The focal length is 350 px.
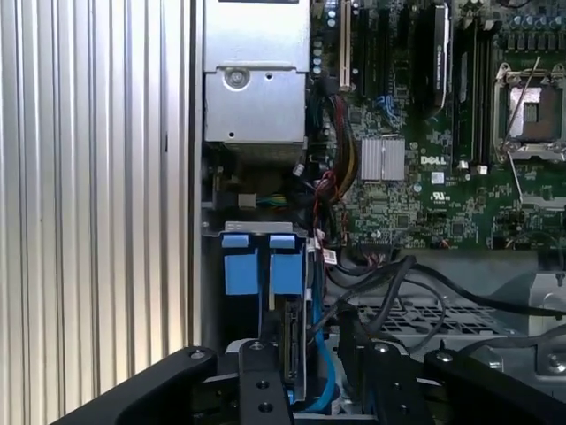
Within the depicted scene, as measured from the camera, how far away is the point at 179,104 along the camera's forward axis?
0.385 metres

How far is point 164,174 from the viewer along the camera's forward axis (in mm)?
387

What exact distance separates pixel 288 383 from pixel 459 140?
0.284 metres

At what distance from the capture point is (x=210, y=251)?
0.786 feet

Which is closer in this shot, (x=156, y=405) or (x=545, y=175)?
(x=156, y=405)

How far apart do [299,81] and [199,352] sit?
17.1 centimetres

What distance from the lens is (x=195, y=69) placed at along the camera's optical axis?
0.710 ft

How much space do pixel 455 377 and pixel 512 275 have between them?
0.347m

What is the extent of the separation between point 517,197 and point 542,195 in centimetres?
2.6

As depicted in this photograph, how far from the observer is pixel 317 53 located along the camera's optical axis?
0.357m

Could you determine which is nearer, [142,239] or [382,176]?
[382,176]

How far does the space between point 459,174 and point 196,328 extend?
30.2 centimetres

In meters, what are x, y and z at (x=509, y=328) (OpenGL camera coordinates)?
(0.197, -0.097, -0.300)

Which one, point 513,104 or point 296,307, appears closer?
point 296,307

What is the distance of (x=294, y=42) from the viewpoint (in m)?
0.216

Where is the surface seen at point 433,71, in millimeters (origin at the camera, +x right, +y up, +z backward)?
(128, 124, -294)

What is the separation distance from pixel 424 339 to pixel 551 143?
0.249 metres

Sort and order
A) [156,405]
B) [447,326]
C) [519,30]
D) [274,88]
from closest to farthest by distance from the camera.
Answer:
[156,405] → [274,88] → [447,326] → [519,30]

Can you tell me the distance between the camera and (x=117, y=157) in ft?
1.256

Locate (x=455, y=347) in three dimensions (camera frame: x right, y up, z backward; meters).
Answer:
(0.143, -0.107, -0.285)

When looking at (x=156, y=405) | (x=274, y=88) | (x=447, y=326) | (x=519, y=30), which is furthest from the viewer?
(x=519, y=30)

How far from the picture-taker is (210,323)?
10.47 inches

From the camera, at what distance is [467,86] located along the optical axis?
1.132 feet
